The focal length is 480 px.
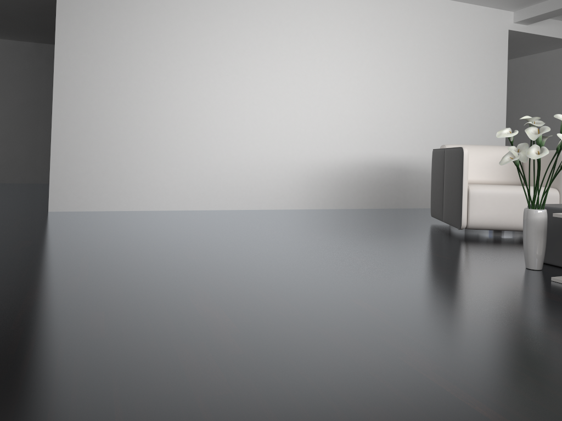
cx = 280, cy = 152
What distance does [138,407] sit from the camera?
3.31 ft

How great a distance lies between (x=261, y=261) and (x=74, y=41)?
2946 mm

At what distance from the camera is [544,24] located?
251 inches

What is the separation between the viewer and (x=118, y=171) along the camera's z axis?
4425 mm

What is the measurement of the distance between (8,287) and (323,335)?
124 cm

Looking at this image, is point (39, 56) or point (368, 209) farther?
point (39, 56)

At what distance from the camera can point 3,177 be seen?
7.59m

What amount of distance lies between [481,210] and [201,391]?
2.92 m

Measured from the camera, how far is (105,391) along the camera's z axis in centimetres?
107

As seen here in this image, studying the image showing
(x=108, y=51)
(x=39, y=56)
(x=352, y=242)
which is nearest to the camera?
(x=352, y=242)

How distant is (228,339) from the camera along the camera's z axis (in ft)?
4.61

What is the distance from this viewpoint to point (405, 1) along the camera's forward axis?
557 cm

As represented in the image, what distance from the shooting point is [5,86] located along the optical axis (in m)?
7.61

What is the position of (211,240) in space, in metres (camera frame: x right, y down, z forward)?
(-0.44, 0.55, 3.02)

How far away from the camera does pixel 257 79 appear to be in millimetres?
4915

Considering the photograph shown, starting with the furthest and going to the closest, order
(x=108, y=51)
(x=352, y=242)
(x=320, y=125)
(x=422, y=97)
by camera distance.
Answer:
(x=422, y=97)
(x=320, y=125)
(x=108, y=51)
(x=352, y=242)

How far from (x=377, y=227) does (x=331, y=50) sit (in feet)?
7.11

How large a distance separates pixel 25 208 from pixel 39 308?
10.5 feet

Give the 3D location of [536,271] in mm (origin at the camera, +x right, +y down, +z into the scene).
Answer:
(1298, 603, 2455)

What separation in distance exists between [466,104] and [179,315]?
5145 mm

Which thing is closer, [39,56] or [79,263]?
[79,263]

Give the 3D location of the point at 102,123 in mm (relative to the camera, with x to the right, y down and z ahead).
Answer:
(-1617, -263, 4375)
